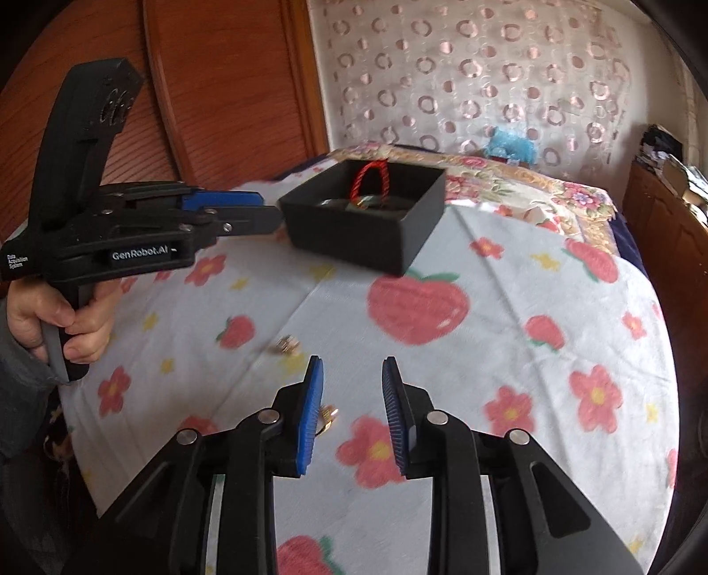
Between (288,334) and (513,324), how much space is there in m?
0.169

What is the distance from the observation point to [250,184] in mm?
459

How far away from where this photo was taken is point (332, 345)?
0.187 m

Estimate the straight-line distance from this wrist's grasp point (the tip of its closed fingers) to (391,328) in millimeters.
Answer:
69

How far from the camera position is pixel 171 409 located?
158 mm

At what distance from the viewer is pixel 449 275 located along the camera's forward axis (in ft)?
0.730

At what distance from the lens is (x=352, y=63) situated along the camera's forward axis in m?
1.538

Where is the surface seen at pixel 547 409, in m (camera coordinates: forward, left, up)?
(0.128, -0.122, -0.070)

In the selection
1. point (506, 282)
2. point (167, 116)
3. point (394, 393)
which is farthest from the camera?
point (167, 116)

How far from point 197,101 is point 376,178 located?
87.3cm

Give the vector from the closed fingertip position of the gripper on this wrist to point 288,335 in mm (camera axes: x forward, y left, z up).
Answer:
(69, 49, 9)

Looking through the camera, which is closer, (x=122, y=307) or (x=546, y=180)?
(x=122, y=307)

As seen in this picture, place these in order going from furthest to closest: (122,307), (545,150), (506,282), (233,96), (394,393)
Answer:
(545,150) → (233,96) → (122,307) → (506,282) → (394,393)

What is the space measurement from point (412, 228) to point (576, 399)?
0.589ft

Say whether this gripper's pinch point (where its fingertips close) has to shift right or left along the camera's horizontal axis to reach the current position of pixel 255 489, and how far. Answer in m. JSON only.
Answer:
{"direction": "left", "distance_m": 0.023}

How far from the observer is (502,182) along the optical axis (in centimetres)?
97.6

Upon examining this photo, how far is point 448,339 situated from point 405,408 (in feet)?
0.356

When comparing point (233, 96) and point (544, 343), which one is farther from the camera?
point (233, 96)

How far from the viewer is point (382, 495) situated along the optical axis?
11.4 cm

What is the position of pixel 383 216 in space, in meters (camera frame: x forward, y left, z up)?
(0.192, -0.023, 0.059)

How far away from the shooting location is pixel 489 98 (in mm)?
1328

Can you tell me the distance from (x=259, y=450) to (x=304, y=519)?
90 mm

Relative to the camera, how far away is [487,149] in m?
1.559

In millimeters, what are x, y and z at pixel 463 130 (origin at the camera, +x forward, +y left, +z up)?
(1595, -803, 1220)

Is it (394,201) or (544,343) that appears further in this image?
(394,201)

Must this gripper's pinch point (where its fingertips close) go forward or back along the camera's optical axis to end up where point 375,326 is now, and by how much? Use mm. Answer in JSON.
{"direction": "forward", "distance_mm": 66}

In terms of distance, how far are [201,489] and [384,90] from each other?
2.290m
